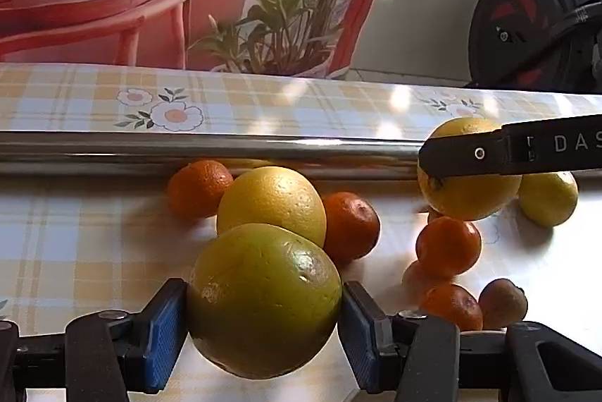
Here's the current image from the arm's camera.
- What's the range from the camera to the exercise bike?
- 44.7 inches.
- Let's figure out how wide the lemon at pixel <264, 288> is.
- 1.5 inches.
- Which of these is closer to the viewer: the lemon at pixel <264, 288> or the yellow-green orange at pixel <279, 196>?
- The lemon.
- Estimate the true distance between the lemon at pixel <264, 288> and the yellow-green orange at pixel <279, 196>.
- 4.9 inches.
